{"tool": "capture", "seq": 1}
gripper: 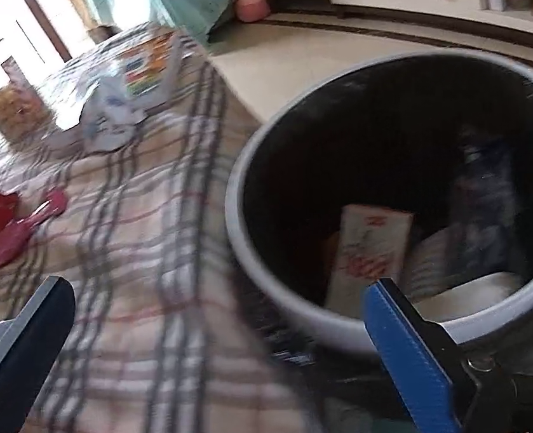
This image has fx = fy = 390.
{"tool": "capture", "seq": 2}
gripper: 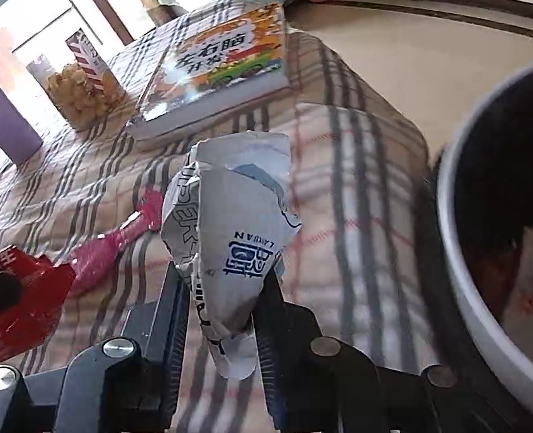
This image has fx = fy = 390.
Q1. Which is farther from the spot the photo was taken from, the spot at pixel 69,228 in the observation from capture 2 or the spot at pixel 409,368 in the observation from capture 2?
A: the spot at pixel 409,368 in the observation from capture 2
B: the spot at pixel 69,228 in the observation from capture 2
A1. B

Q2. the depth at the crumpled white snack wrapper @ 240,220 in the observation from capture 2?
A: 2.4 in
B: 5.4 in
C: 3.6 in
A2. C

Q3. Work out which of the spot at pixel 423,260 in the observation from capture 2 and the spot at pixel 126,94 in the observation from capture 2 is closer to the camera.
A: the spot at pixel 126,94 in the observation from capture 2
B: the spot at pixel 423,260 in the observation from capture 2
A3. B

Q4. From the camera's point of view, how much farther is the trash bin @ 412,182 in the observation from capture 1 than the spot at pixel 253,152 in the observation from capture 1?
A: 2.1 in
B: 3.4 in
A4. A

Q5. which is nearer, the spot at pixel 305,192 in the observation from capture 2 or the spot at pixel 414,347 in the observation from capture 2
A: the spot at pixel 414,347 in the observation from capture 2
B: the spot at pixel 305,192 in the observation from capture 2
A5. A

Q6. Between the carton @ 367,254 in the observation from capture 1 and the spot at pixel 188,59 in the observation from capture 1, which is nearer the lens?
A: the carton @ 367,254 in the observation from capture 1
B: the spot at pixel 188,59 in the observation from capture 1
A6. A

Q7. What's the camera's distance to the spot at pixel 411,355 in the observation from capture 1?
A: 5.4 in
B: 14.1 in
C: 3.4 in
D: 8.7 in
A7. C

